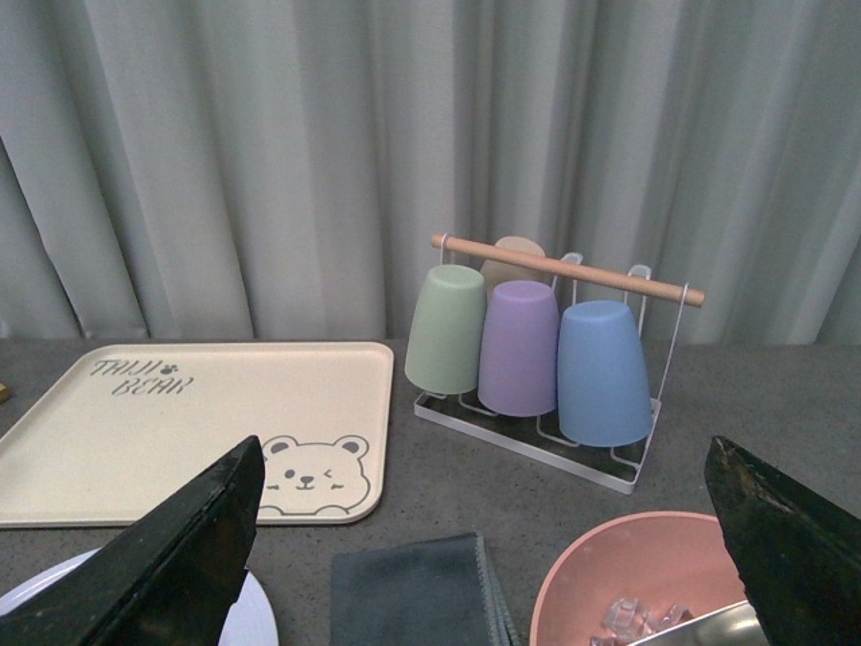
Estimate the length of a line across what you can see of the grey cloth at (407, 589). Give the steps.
Actual span: about 12.1 cm
Edges: (332, 589), (501, 589)
Apparent span = 501 - 332 = 169 px
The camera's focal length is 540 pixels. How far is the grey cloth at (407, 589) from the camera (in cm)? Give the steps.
Distance = focal length * actual span / apparent span = 540 * 12.1 / 169 = 38.7 cm
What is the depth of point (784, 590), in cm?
8.1
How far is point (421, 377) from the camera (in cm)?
51.4
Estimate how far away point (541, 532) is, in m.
0.437
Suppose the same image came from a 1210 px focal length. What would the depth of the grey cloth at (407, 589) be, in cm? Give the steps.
Distance = focal length * actual span / apparent span = 1210 * 12.1 / 169 = 86.6 cm
